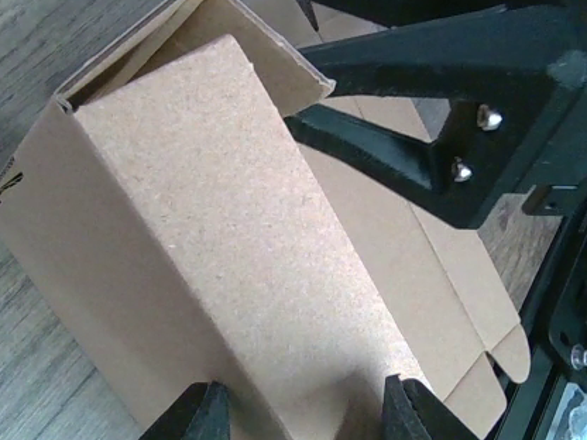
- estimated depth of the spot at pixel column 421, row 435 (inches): 2.8
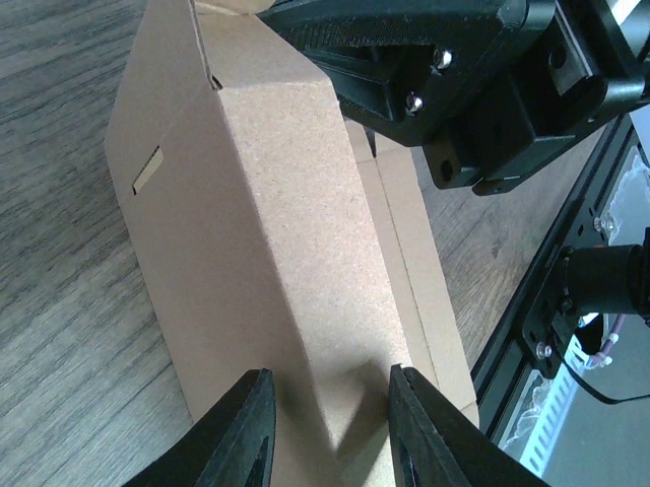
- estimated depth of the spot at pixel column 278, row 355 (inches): 3.7
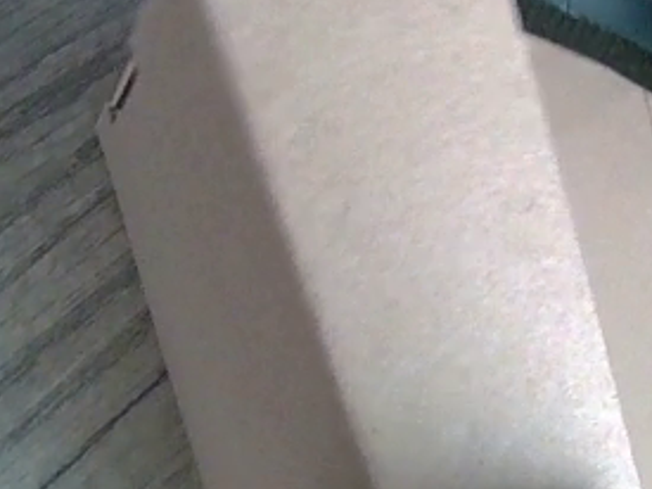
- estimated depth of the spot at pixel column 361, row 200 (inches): 3.3
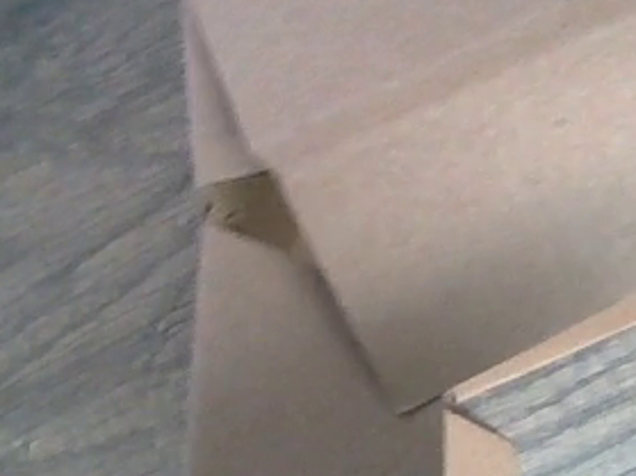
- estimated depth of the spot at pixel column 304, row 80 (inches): 3.9
